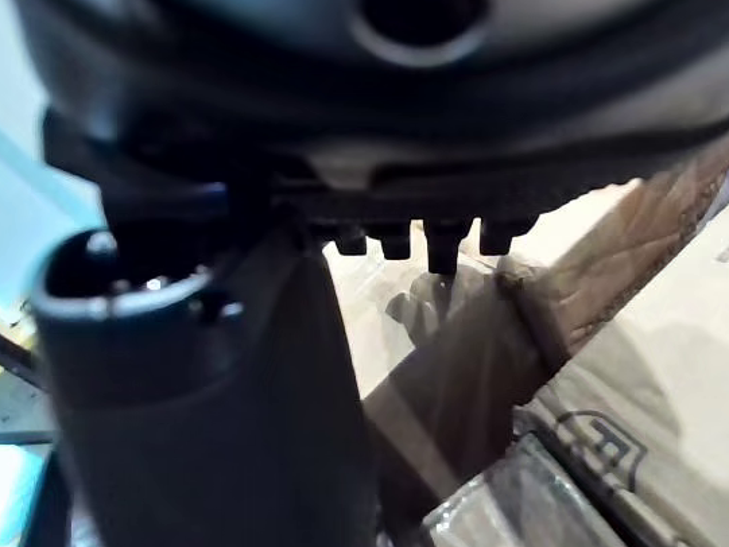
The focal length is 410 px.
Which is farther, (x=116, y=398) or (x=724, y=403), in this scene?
(x=724, y=403)

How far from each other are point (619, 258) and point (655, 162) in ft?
0.324

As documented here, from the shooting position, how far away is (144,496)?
0.045 m

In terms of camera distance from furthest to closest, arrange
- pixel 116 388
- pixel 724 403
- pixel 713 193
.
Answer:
pixel 713 193 → pixel 724 403 → pixel 116 388

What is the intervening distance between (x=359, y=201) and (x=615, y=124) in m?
0.036

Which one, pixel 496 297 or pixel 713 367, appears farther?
pixel 496 297

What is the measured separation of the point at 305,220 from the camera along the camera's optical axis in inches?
2.55

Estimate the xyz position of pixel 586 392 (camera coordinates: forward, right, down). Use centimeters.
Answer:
(11.3, 6.4, 3.4)

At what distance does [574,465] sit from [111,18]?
0.424ft

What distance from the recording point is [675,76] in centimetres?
4.6

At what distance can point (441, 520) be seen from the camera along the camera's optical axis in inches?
4.54

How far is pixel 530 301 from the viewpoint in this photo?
14.3 cm

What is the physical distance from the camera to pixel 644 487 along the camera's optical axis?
93mm

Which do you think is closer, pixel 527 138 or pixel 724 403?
pixel 527 138

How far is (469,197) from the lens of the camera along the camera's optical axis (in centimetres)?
6.3

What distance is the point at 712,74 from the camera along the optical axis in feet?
0.154

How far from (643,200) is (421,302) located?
8.8cm

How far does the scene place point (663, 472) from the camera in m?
0.093

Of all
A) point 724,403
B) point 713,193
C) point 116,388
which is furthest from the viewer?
point 713,193

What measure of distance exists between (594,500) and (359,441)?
0.239ft

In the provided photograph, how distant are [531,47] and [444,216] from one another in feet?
0.093

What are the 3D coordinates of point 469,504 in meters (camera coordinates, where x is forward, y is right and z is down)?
(0.114, 0.030, 0.067)

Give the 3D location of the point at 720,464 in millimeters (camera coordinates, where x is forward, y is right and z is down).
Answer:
(88, 82, 44)
